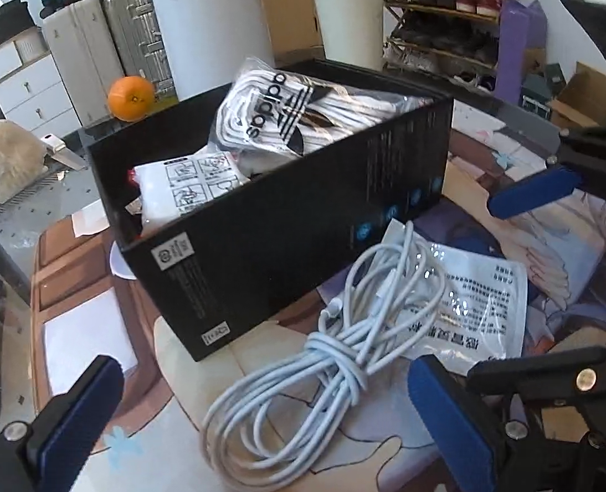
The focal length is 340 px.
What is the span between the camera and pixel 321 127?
0.179 m

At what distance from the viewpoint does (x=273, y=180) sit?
0.117m

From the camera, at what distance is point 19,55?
954 mm

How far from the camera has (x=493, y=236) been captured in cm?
18.6

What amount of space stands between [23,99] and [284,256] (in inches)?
69.20

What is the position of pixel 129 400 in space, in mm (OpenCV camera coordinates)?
(-79, 72, 131)

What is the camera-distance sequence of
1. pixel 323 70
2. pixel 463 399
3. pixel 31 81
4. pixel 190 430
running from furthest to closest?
pixel 31 81 > pixel 323 70 > pixel 190 430 > pixel 463 399

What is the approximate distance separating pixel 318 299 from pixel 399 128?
0.296ft

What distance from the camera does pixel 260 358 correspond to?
0.477 ft

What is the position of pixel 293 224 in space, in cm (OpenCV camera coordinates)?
(-0.4, -0.9, 13.5)

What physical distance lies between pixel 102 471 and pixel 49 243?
0.656ft

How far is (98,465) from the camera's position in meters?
0.107

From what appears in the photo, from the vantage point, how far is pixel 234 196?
11.0 cm

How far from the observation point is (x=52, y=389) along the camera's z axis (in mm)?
133

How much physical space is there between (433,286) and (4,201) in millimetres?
456

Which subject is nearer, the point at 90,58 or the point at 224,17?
the point at 224,17

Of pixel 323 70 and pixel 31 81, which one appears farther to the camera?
pixel 31 81

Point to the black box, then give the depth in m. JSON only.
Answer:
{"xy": [297, 223], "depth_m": 0.137}
